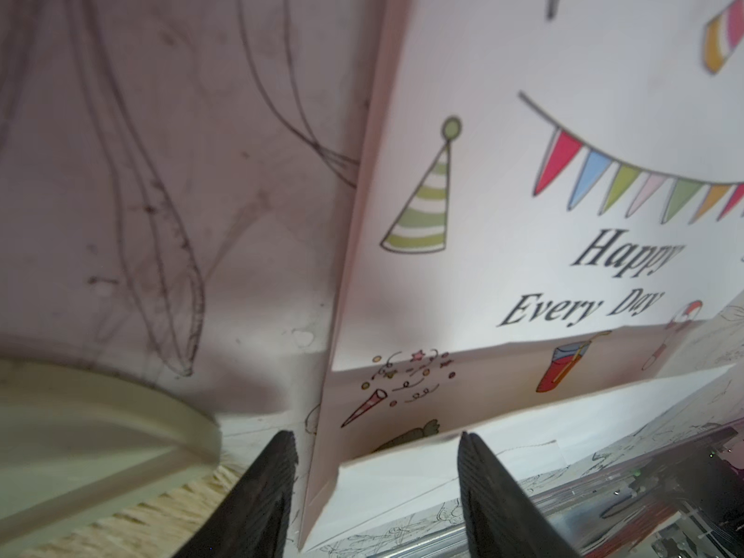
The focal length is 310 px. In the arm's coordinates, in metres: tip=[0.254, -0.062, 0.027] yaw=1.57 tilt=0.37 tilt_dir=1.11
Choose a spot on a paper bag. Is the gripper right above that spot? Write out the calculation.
Paper bag: at (527, 242)
Where the gripper would land: (363, 396)
Offset right in the image ≈ 0.047 m
Offset up in the image ≈ 0.053 m
Image right, in the arm's axes = (cos(yaw), sin(yaw)) = (cos(1.57), sin(1.57)) = (0.001, 1.000)
Image up, in the arm's axes = (-sin(yaw), cos(yaw)) = (-1.000, 0.001)
Move = offset right × image right + offset up × image up = 0.047 × (0.001, 1.000) + 0.053 × (-1.000, 0.001) = (-0.053, 0.047) m
Goal = tip + move = (0.254, -0.062) + (-0.053, 0.047) = (0.201, -0.015) m
Length of the move = √((-0.053)² + 0.047²) = 0.071 m
Lined up (within 0.02 m)? 0.071 ≥ 0.02, so no
